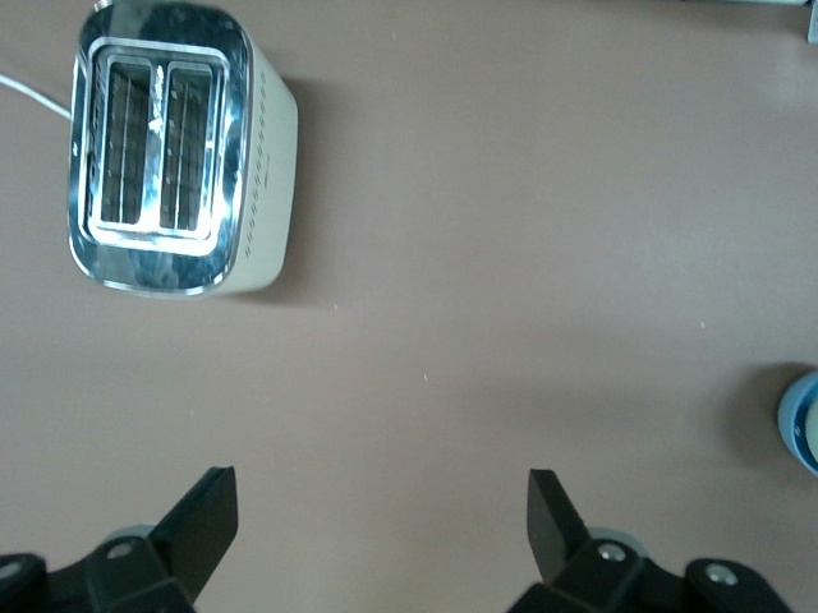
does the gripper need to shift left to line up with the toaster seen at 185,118 Yes
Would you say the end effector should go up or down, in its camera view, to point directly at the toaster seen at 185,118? Up, in its own frame.
